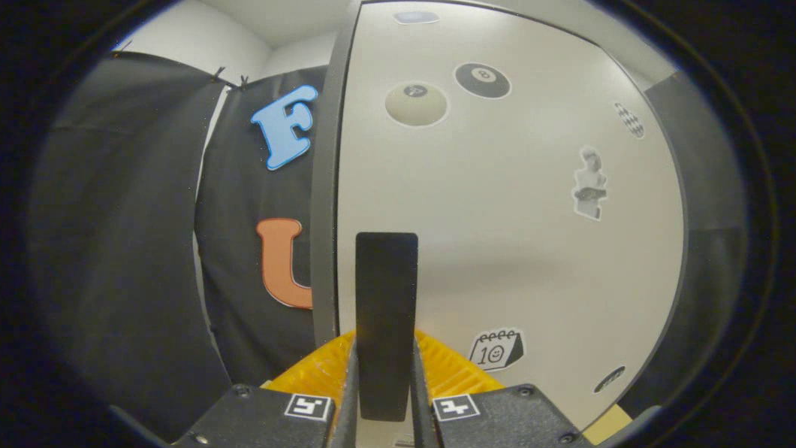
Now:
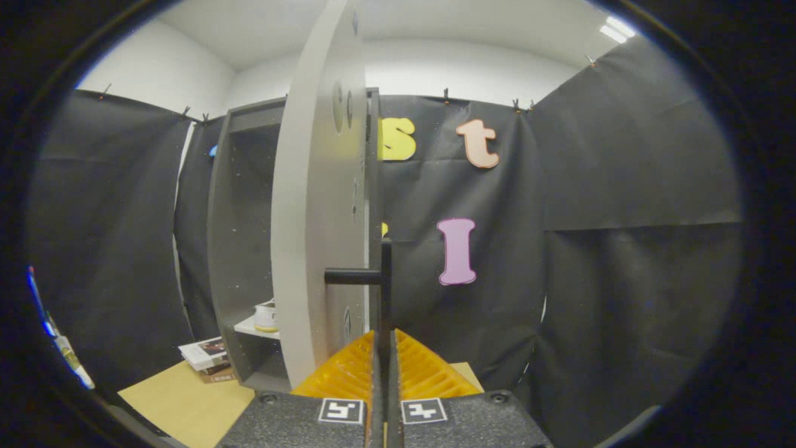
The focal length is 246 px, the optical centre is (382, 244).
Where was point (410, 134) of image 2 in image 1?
hidden
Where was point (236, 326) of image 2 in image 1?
hidden
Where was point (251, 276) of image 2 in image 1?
hidden
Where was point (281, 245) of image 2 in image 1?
moved
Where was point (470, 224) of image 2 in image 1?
hidden
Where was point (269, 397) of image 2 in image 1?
on the gripper
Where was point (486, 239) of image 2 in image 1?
hidden
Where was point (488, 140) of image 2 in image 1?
hidden
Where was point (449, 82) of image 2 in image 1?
hidden
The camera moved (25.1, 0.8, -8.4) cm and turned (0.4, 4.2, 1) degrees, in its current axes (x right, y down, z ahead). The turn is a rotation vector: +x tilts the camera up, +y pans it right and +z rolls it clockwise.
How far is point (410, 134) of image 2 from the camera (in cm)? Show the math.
In image 1: hidden, so can't triangulate
Estimated depth ≈ 99.0 cm
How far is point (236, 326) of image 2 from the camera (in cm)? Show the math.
In image 1: hidden, so can't triangulate
Estimated depth ≈ 51.4 cm
